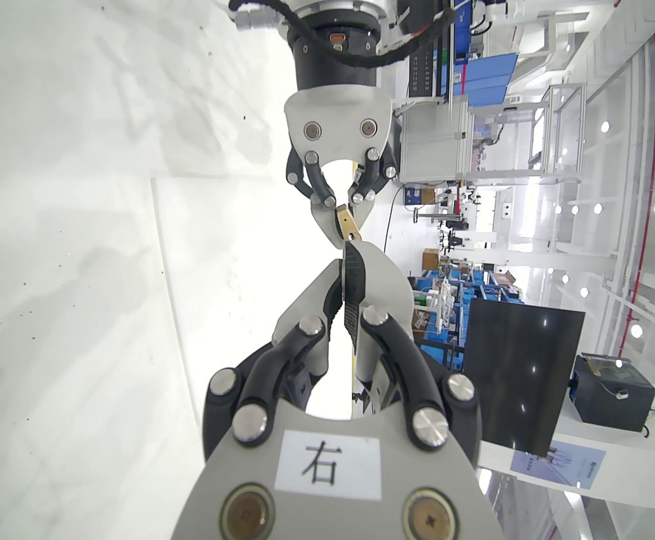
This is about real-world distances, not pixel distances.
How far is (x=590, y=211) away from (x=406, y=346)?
24.004 feet

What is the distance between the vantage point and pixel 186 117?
229 mm

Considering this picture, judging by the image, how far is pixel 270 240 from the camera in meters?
0.348

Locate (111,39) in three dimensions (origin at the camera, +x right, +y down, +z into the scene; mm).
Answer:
(-174, -176, 167)

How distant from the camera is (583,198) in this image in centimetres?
499.3

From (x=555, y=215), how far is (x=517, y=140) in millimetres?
3889

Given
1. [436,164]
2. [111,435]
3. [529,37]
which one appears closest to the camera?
[111,435]

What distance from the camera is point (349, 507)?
0.161ft

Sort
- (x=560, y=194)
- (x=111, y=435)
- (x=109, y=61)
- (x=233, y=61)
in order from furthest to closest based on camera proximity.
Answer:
1. (x=560, y=194)
2. (x=233, y=61)
3. (x=111, y=435)
4. (x=109, y=61)

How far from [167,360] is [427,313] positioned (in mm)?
3135

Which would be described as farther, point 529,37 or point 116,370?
point 529,37

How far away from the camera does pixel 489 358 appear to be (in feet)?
6.497

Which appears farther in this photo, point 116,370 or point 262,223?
point 262,223

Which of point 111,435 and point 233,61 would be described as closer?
point 111,435

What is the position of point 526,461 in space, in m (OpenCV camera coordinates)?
(1.712, 1.758, 1.993)

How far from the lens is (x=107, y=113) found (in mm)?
176

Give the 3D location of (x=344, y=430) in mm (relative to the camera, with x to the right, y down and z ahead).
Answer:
(3, 42, 60)

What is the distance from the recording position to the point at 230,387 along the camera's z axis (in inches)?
2.77

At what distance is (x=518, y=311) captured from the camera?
1867 millimetres

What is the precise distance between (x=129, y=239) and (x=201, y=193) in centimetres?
8.3

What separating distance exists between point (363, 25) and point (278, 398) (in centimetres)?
21.0

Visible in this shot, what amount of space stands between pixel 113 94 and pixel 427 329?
316.6 centimetres

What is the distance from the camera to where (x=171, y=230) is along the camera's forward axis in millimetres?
230
